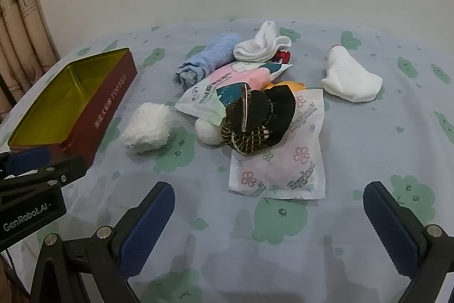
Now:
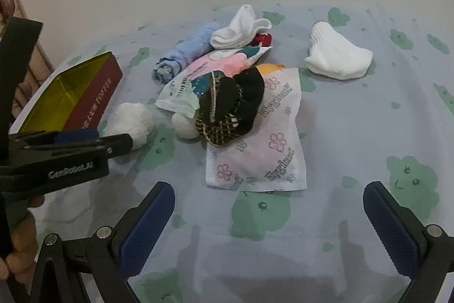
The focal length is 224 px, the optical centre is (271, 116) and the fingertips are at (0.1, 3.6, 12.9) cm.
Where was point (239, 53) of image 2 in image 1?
[262, 67]
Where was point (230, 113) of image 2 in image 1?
[262, 125]
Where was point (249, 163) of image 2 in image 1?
[273, 172]
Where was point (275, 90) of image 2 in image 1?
[302, 108]
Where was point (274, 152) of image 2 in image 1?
[298, 164]
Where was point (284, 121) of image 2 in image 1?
[308, 136]
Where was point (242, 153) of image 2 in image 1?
[268, 163]
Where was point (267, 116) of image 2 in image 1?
[293, 131]
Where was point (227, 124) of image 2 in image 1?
[259, 135]
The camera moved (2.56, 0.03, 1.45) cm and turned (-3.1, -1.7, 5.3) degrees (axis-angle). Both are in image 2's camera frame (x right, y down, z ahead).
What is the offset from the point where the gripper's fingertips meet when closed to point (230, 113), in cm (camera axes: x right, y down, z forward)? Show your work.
Match in image 1: (262, 125)
Lens distortion: small
Without the rotation = (262, 125) rotated by (3.1, 1.7, -5.3) degrees = (269, 113)
Parallax in x = 269 - 230 = 39 px
Pixels from centre = 269 - 271 = -2 px
Depth = (focal length * move right - pixels from centre * move ahead) / parallax = (224 * 2.56 - (-2) * 1.45) / 39 = (573.44 - (-2.9)) / 39 = 576.34 / 39 = 14.8 cm
Right of the camera = (x - centre x) * depth / focal length = (230 - 271) * 14.8 / 224 = -2.7 cm
Down from the camera = (y - centre y) * depth / focal length = (113 - 116) * 14.8 / 224 = -0.2 cm
Offset = (right, down, depth) - fingertips = (-2.7, -0.2, 14.8) - (0.1, 3.6, 12.9) = (-2.8, -3.8, 1.9) cm
Is that point where the fingertips would close? no
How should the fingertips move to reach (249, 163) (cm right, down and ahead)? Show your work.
Match in image 1: (273, 172)
Lens distortion: small
Without the rotation = (273, 172) rotated by (3.1, 1.7, -5.3) degrees = (284, 159)
Parallax in x = 284 - 249 = 35 px
Pixels from centre = 284 - 271 = 13 px
Depth = (focal length * move right - pixels from centre * move ahead) / parallax = (224 * 2.56 - 13 * 1.45) / 35 = (573.44 - 18.85) / 35 = 554.59 / 35 = 15.8 cm
Right of the camera = (x - centre x) * depth / focal length = (249 - 271) * 15.8 / 224 = -1.6 cm
Down from the camera = (y - centre y) * depth / focal length = (163 - 116) * 15.8 / 224 = 3.3 cm
Offset = (right, down, depth) - fingertips = (-1.6, 3.3, 15.8) - (0.1, 3.6, 12.9) = (-1.7, -0.3, 2.9) cm
Is that point where the fingertips would close? no
